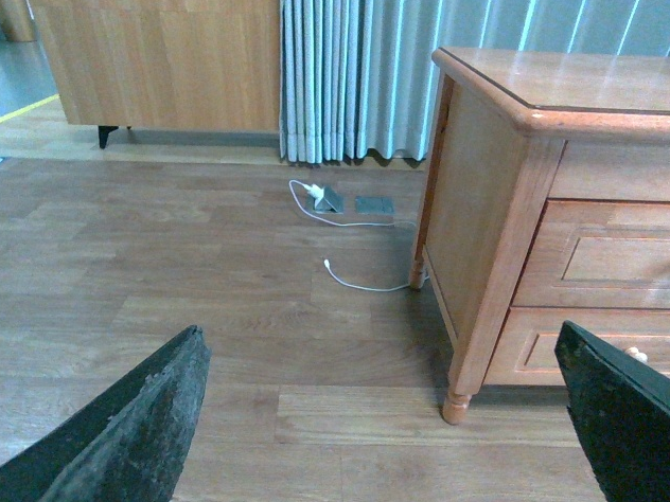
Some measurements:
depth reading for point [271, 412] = 2.3 ft.
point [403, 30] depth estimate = 4.7 ft.
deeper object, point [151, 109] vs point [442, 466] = Point [151, 109].
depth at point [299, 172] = 5.2 ft.
